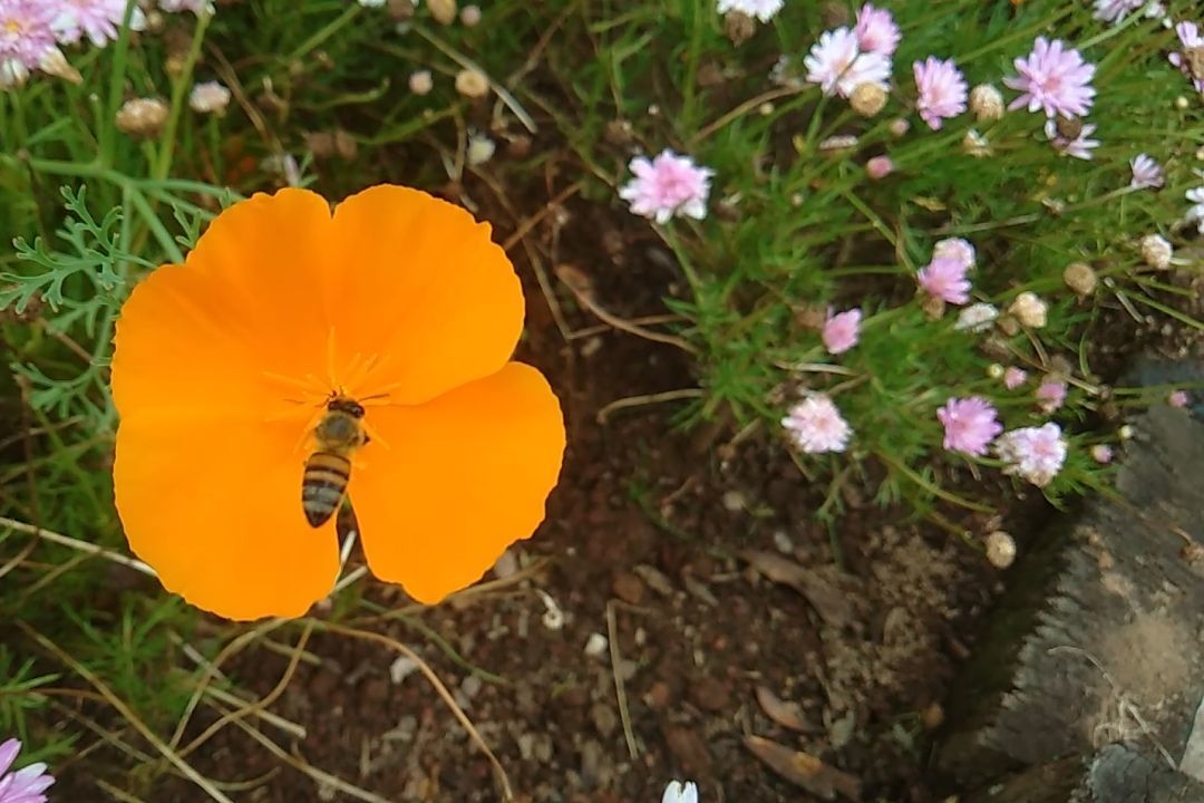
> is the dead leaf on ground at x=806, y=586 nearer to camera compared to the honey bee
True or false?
False
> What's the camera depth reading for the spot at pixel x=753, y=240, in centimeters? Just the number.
21.6
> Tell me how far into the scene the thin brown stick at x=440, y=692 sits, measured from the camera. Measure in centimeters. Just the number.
21.4
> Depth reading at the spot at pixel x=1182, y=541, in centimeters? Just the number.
21.6
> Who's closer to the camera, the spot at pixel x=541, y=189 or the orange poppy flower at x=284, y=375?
orange poppy flower at x=284, y=375
